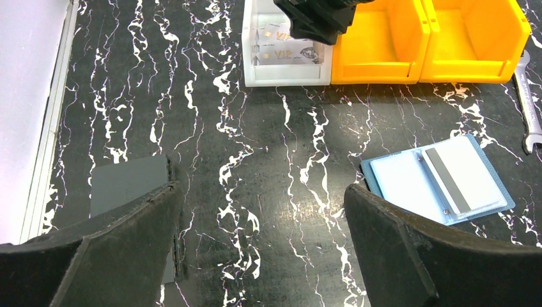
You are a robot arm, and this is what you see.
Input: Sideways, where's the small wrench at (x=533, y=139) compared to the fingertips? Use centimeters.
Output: Right by 35.7 cm
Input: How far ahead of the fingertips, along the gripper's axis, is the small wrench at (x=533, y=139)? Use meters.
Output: About 0.167 m
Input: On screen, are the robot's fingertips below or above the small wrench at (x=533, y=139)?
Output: Below
